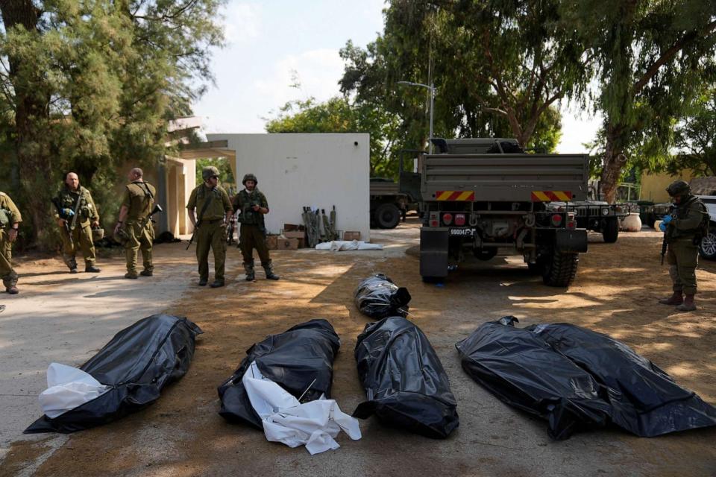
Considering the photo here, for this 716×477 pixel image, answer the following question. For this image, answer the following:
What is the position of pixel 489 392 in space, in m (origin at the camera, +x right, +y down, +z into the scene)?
(0.94, 1.09, 3.69)

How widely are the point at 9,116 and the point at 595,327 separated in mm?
10662

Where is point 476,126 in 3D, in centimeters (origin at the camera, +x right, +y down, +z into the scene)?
(456, -433, 2003)

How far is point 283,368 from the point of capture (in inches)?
134

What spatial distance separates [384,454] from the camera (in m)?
2.87

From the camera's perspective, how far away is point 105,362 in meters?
3.53

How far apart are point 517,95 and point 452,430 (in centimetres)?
1867

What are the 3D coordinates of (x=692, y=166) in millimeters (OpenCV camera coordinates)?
(20978, -4514, 32594)

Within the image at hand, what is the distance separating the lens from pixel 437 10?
1755 centimetres

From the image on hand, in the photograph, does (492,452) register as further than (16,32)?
No

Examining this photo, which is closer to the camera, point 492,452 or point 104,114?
point 492,452

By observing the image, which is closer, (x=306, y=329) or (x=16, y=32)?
(x=306, y=329)

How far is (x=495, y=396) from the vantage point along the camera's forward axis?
361cm

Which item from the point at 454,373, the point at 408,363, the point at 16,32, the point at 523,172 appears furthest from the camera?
the point at 16,32

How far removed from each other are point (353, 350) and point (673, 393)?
247cm

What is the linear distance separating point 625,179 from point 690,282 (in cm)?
4818

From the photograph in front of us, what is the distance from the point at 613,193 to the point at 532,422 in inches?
606

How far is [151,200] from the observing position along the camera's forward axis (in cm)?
823

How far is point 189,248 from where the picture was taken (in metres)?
13.1

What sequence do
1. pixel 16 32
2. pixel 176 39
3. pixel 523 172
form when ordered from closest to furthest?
1. pixel 523 172
2. pixel 16 32
3. pixel 176 39

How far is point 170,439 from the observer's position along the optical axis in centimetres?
304

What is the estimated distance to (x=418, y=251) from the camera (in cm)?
1180

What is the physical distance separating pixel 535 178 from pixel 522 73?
13145 millimetres
